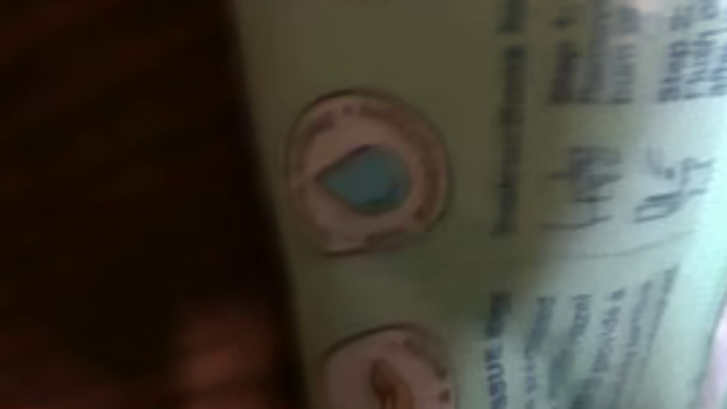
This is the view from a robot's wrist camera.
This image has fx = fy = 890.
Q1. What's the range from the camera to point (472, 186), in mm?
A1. Approx. 74 millimeters.

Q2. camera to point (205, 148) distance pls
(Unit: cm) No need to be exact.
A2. Approx. 9 centimeters.

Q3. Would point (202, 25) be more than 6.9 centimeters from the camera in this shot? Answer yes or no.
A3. Yes.

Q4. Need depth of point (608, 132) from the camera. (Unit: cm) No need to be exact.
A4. Approx. 7 centimeters.

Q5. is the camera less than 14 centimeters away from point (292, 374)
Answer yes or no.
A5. Yes.

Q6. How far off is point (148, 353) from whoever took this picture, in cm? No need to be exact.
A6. Approx. 10 centimeters.

